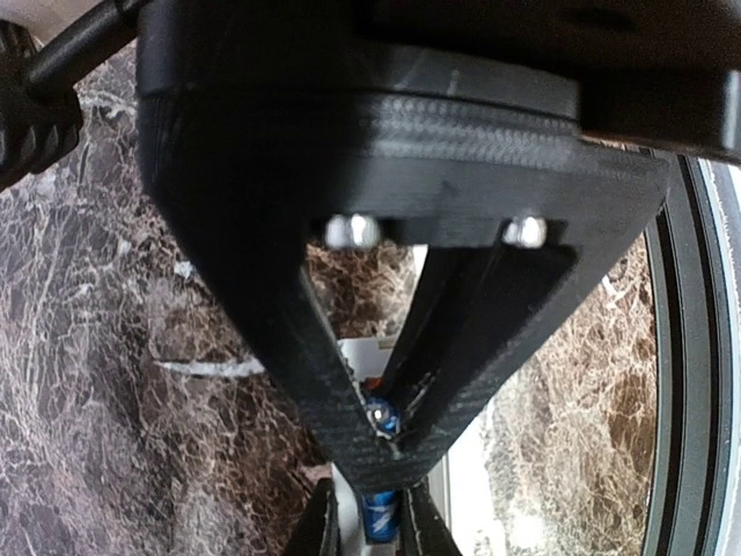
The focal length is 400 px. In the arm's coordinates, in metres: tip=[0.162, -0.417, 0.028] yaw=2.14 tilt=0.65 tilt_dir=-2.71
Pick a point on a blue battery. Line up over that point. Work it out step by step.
Blue battery: pixel (379, 506)
Spot straight below the gripper: (363, 473)
Offset right in the image: about 0.001 m
Offset up in the image: about 0.001 m
Image right, in the arm's axes = (cos(yaw), sin(yaw)) = (cos(2.14), sin(2.14)) = (-0.539, 0.842)
Image up, in the arm's axes = (-sin(yaw), cos(yaw)) = (-0.842, -0.539)
Move = offset right * image right + offset up * image up = 0.001 * (-0.539, 0.842) + 0.001 * (-0.842, -0.539) = (-0.001, 0.000) m
New position = tip + move = (0.162, -0.417) + (-0.001, 0.000) = (0.161, -0.417) m
Distance to move = sqrt((-0.001)^2 + 0.000^2) = 0.001 m
Lined up to begin with (within 0.02 m)? 0.001 < 0.02, so yes
